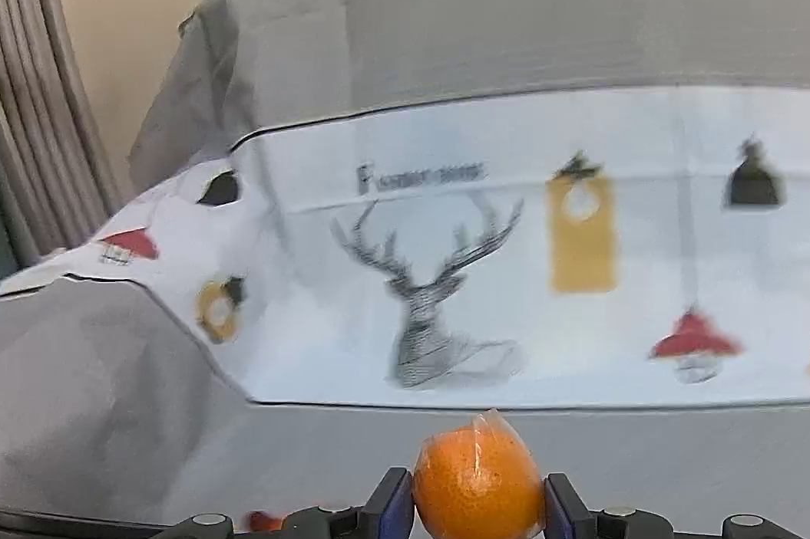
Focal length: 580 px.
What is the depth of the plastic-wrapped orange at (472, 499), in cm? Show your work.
Physical span ≈ 3.1 cm
Opposite edges: (423, 521), (537, 471)
Apparent span = sqrt((537 - 423)^2 + (521 - 471)^2) = 124 px
Distance from the camera = focal length * physical span / apparent span = 580 * 3.1 / 124 = 14.5 cm
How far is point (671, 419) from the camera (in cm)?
43.7
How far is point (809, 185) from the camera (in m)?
0.465
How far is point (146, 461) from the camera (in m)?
0.413
